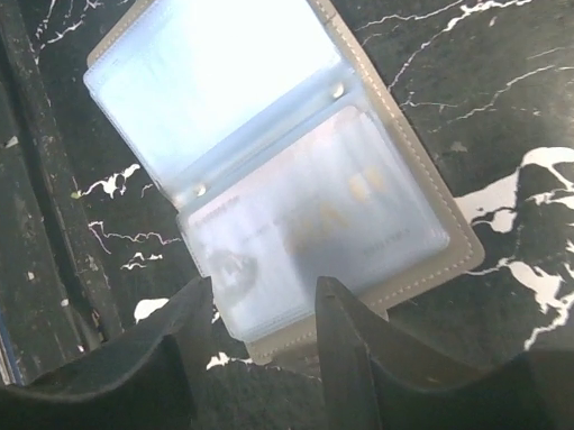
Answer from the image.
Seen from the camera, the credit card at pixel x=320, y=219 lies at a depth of 18.0 cm.
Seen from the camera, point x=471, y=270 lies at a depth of 17.2 cm.
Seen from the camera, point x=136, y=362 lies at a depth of 8.0 cm.
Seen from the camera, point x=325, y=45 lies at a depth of 17.3 cm.
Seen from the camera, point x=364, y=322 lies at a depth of 10.2 cm.
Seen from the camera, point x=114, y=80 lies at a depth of 19.4 cm.
